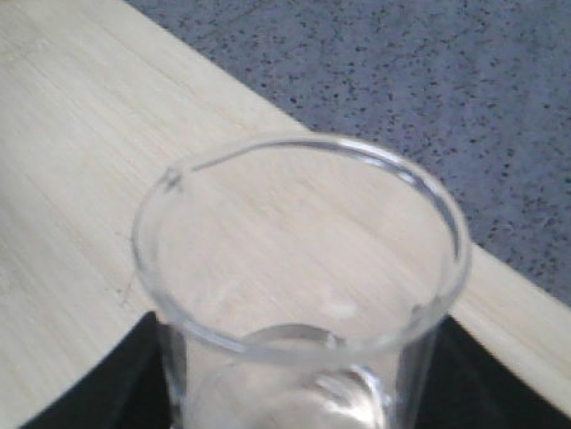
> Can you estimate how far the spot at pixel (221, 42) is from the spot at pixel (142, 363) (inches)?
8.0 inches
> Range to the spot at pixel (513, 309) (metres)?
0.161 metres
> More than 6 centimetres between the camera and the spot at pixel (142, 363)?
yes
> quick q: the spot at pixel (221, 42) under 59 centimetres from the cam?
yes
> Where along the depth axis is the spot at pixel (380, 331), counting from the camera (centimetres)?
10.7 centimetres
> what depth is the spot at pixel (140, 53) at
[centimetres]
23.9 centimetres
